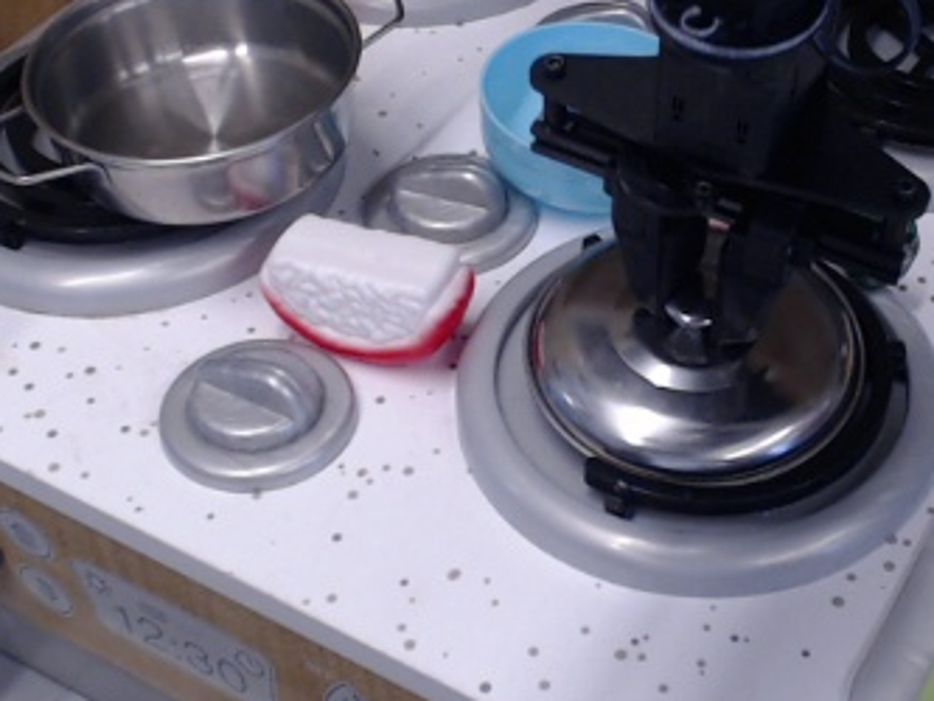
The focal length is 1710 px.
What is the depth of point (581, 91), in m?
0.417
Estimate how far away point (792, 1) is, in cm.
36.6
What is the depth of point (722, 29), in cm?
36.7
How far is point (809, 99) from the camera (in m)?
0.418
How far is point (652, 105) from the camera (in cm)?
41.5
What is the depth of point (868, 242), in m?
0.415
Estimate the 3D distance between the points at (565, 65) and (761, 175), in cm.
5.8
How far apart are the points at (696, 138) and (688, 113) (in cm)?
0.8
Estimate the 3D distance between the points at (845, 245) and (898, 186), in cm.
2.2
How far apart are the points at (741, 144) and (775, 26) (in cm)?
3.7
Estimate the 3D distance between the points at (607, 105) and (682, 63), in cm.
3.5
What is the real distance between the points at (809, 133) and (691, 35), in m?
0.057
